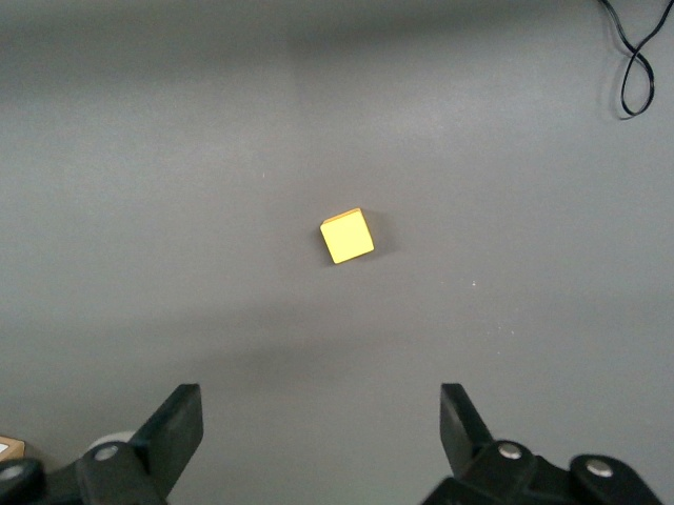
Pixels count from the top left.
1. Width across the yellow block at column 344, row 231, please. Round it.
approximately 0.05 metres
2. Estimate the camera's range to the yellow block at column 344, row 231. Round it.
approximately 0.49 metres
